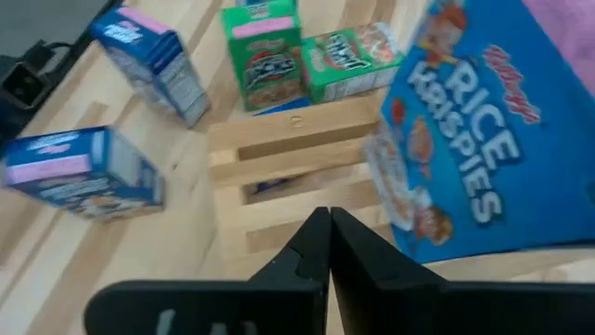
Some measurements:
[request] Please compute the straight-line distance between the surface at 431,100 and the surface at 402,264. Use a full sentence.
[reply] The surface at 402,264 lies at a distance from the surface at 431,100 of about 7.0 cm.
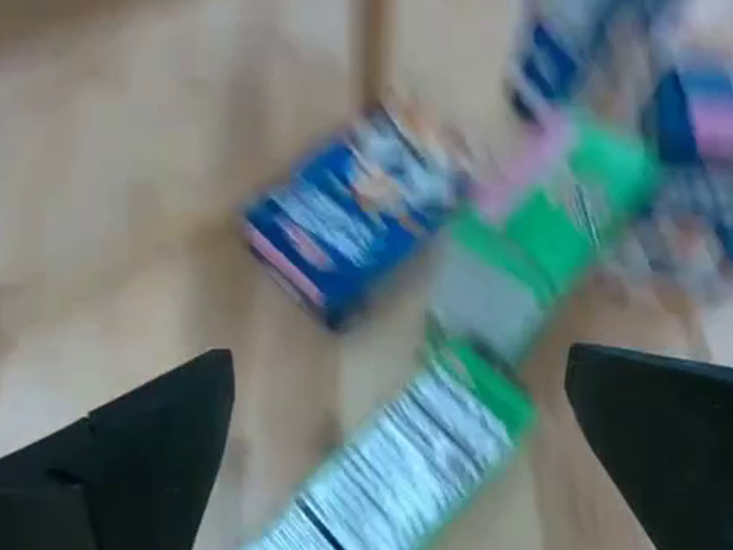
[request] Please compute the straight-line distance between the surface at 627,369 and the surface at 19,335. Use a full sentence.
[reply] The surface at 19,335 lies at a distance from the surface at 627,369 of about 30.8 cm.
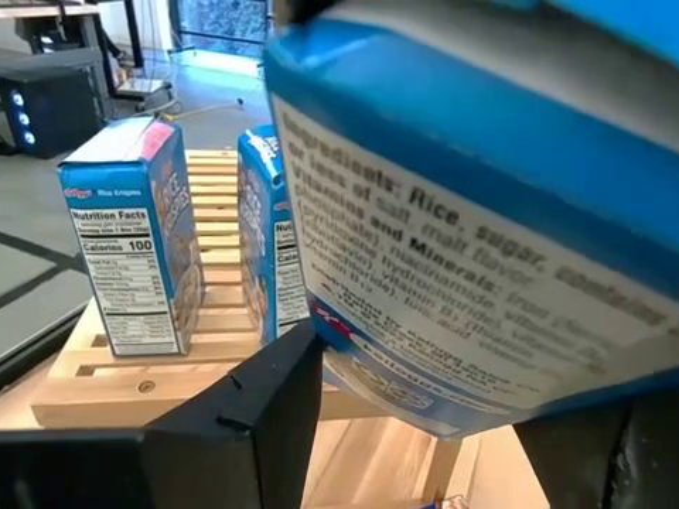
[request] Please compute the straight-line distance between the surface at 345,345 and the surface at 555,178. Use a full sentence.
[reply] The surface at 555,178 lies at a distance from the surface at 345,345 of about 6.1 cm.
